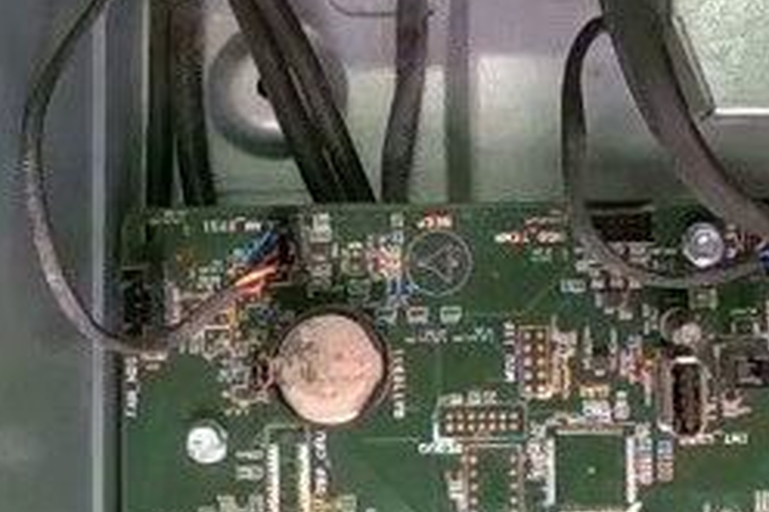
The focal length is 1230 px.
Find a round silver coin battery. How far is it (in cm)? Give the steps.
Pixel: (330, 364)
Edge pixels: (289, 408), (373, 324)
Apparent span = √((373 − 289)² + (408 − 324)²) = 119 px
True span ≈ 2.2 cm
Distance = focal length × true span / apparent span = 1230 × 2.2 / 119 = 22.7 cm
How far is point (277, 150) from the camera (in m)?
0.250
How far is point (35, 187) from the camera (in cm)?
19.1
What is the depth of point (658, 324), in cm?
23.3
